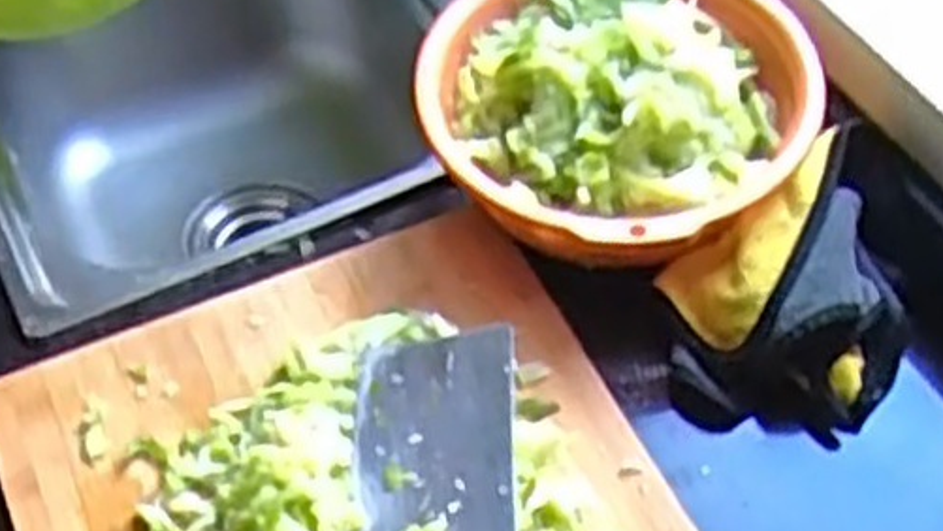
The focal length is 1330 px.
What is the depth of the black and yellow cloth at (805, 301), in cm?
72.7
